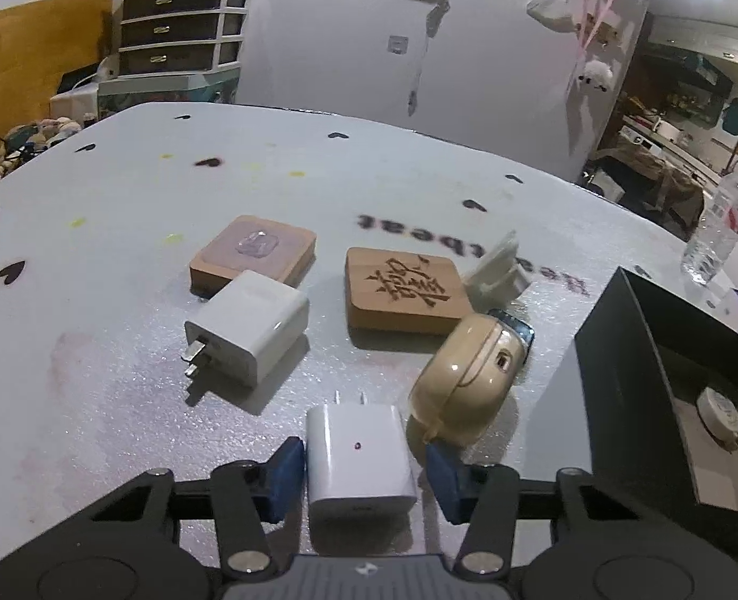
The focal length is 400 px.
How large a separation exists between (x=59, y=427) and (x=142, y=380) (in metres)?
0.052

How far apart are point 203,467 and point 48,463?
8.1cm

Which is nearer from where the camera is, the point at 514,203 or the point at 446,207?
the point at 446,207

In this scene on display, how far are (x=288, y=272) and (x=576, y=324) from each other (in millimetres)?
220

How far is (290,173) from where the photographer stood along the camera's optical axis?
390 millimetres

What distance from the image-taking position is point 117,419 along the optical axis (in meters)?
0.155

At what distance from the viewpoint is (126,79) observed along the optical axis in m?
0.813

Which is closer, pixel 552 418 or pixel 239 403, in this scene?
pixel 239 403

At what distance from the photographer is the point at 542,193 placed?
0.513m

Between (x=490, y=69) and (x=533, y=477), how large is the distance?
3.771ft

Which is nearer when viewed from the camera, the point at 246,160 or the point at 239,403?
the point at 239,403

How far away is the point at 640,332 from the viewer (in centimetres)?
17.9

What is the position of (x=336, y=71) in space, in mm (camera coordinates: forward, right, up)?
(1056, -95, 697)

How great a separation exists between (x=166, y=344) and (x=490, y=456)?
18.1 cm

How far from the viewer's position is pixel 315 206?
1.116ft

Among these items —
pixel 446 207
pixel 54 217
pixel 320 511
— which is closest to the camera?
pixel 320 511

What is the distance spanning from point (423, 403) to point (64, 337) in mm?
206

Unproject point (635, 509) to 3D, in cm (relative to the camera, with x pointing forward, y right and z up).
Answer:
(6.4, 6.1, -4.4)

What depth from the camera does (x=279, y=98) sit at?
1116mm

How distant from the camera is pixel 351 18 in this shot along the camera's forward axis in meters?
0.946

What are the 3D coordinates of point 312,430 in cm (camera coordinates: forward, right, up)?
(14.4, -2.2, -4.9)

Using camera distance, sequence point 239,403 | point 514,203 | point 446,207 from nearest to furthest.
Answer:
1. point 239,403
2. point 446,207
3. point 514,203

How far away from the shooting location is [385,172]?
0.435 meters
